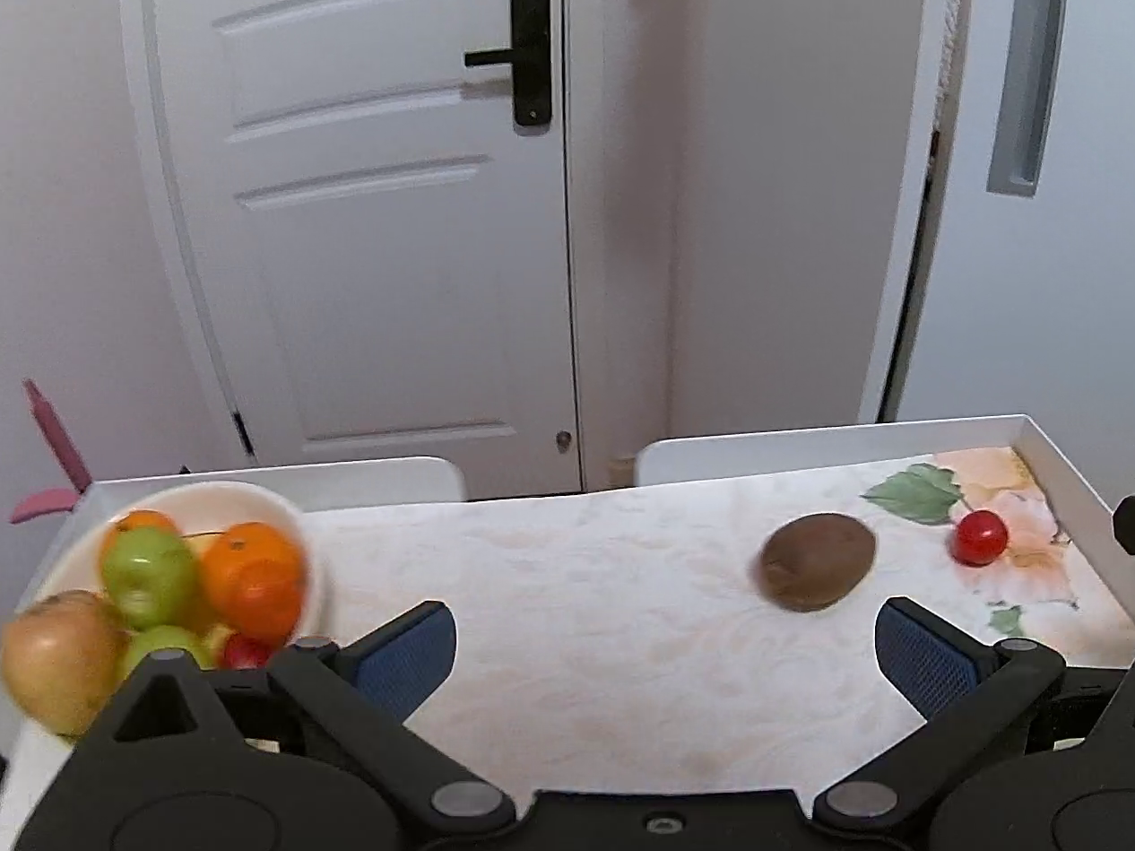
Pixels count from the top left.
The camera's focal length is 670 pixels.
**Question:** Comparing the small red tomato at [978, 538] with the brown kiwi at [817, 560], which is smaller in real life?
[1] the brown kiwi [2] the small red tomato
**Answer:** [2]

**Question:** In the picture, would the brown kiwi at [817, 560] be moved right or left to get to the white door at [361, 193]?
[1] right [2] left
**Answer:** [2]

**Question:** I need the small red tomato at [978, 538] at the white bowl at [303, 542]. Do I move it left or right in the picture?
[1] left [2] right
**Answer:** [1]

**Question:** Tell me: is the white door at [361, 193] closer to or farther from the camera than the white bowl at [303, 542]?
[1] farther [2] closer
**Answer:** [1]

**Question:** Which way does the white door at [361, 193] need to move relative to the camera to reach the small red tomato at [978, 538], farther or closer?
[1] closer [2] farther
**Answer:** [1]

**Question:** Would getting the brown kiwi at [817, 560] to the white door at [361, 193] involve moving it closer to the camera or farther from the camera?
[1] closer [2] farther
**Answer:** [2]

**Question:** With respect to the picture, does the white bowl at [303, 542] head down or up to reach the white door at [361, 193]?
[1] up [2] down
**Answer:** [1]

**Question:** The small red tomato at [978, 538] won't move. To reach it, does the white door at [361, 193] go up or down in the image?
[1] down [2] up
**Answer:** [1]

